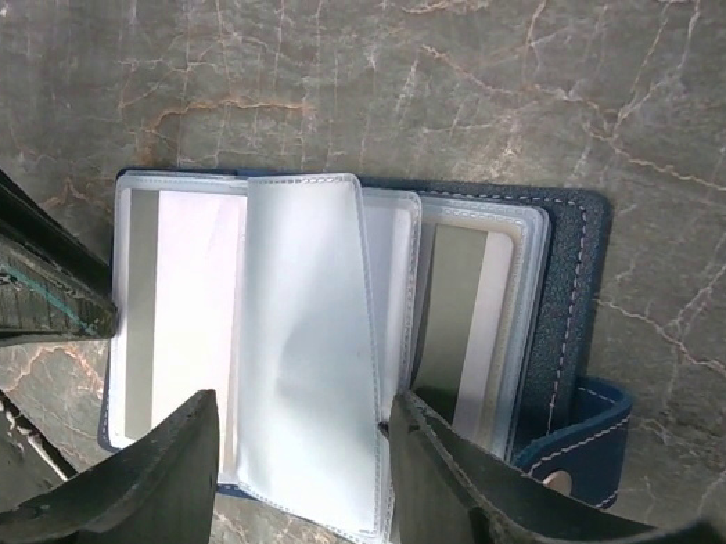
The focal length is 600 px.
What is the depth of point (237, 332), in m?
0.180
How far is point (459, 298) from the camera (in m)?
0.146
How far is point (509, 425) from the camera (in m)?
0.141
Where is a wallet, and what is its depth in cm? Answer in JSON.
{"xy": [322, 291], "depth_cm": 15.8}
